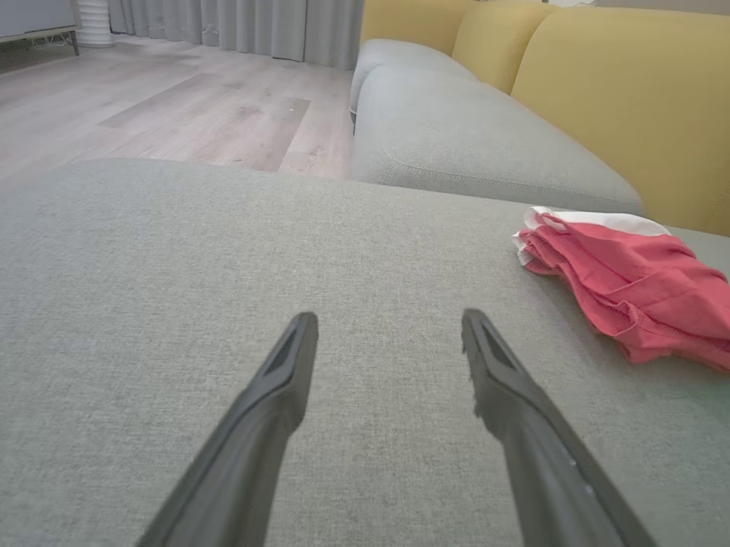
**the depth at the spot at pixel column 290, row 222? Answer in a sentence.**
The estimated depth of the spot at pixel column 290, row 222 from the camera is 0.33 meters.

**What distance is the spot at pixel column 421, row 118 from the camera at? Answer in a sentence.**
From where the picture was taken, the spot at pixel column 421, row 118 is about 0.81 meters away.

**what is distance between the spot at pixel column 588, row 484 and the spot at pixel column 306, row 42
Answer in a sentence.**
In the real scene, the spot at pixel column 588, row 484 and the spot at pixel column 306, row 42 are separated by 4.03 meters, point to point.

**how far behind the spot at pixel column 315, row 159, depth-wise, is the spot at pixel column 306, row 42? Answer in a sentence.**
With the spot at pixel column 315, row 159 set to zero depth, the spot at pixel column 306, row 42 sits at 1.91 meters.

